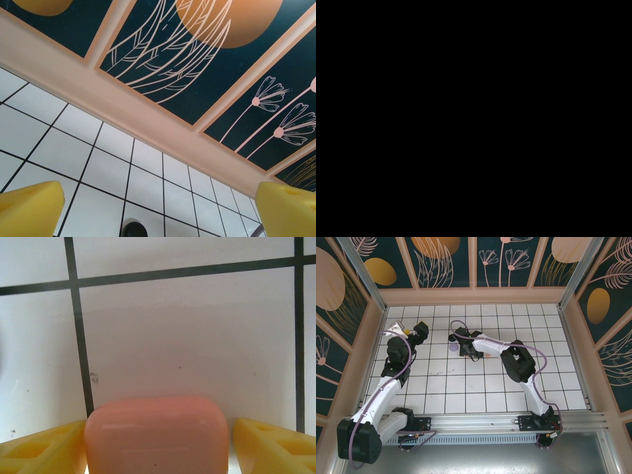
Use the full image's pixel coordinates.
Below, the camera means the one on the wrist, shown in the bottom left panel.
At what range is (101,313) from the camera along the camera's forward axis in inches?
3.52

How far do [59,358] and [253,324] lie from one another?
91mm

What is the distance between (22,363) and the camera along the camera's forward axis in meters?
0.093

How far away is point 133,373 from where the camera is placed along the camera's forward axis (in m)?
0.092

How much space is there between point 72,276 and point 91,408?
6.2 cm

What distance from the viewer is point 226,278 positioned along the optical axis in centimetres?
8.6

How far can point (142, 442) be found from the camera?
7.2cm

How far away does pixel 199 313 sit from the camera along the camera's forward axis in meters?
0.088

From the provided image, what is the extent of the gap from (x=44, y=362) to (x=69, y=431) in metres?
0.037

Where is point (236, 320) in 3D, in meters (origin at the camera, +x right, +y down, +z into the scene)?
(0.035, -0.016, 0.088)

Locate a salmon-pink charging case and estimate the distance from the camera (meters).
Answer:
(156,437), 0.072 meters

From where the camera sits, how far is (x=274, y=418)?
0.301 feet

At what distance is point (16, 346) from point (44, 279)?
35 mm

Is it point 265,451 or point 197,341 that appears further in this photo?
point 197,341

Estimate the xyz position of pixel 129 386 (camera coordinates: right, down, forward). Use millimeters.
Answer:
(-14, 13, 93)

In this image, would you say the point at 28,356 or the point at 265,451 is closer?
the point at 265,451

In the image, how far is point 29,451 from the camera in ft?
0.234
